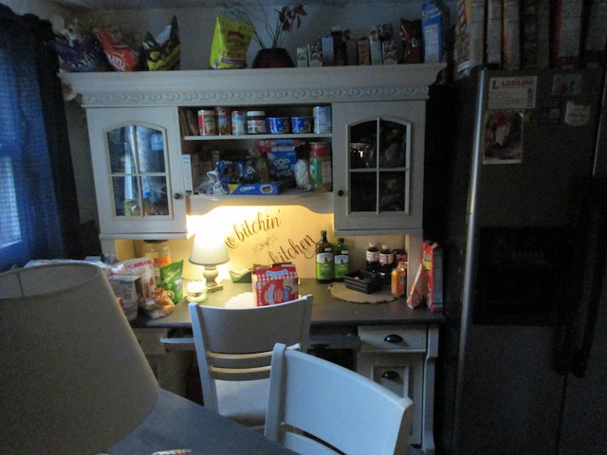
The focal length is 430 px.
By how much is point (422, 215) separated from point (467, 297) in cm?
43

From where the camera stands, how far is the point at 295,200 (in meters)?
1.89

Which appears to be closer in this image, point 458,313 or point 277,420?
point 277,420

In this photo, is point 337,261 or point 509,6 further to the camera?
point 337,261

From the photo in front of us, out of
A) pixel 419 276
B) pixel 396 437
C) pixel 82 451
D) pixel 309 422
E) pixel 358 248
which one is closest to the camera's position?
pixel 82 451

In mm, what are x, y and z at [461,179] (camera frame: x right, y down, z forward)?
(624, -189, 1685)

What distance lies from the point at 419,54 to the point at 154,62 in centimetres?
112

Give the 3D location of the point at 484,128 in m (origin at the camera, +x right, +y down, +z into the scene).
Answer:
(0.64, -0.35, 1.50)

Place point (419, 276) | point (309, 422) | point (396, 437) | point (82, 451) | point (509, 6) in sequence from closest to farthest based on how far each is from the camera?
point (82, 451) → point (396, 437) → point (309, 422) → point (509, 6) → point (419, 276)

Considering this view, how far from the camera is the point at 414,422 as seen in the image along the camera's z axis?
1.93 meters

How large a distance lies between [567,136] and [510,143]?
0.20 m

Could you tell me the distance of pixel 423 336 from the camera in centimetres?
184

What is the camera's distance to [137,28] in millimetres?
2057

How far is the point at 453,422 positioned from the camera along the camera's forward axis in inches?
69.3

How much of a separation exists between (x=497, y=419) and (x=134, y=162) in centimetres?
187

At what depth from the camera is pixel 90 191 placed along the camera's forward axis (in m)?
2.18

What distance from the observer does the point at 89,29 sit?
5.92 feet

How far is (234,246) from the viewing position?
2.25 m

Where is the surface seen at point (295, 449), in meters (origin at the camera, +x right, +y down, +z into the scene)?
(-0.02, 0.56, 1.07)

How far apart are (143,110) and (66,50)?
14.2 inches

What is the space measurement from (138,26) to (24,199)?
996mm

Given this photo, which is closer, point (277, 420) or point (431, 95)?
point (277, 420)

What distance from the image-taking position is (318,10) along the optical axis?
2023 mm
